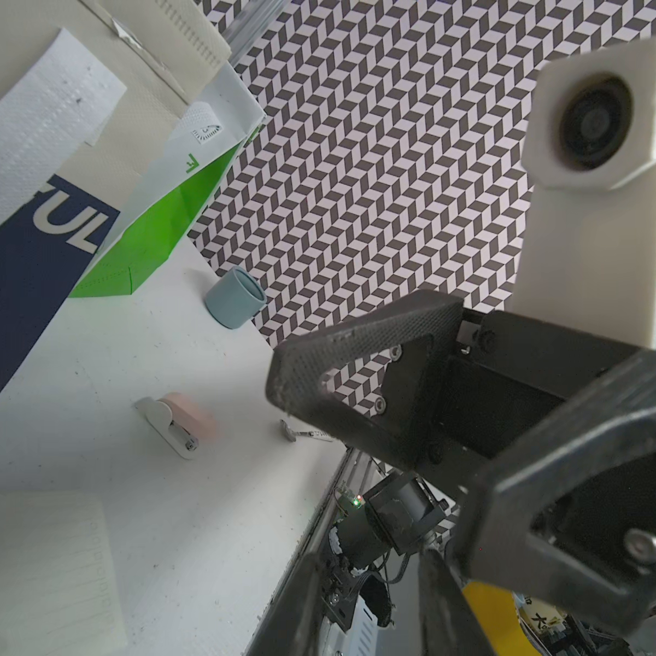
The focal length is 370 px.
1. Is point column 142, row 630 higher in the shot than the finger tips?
No.
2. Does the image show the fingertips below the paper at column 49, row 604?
No.
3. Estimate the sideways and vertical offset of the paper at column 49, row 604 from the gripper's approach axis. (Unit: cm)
Shift 18.1 cm left and 13.5 cm down.
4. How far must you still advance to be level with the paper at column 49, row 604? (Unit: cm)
Around 6.9 cm to go.
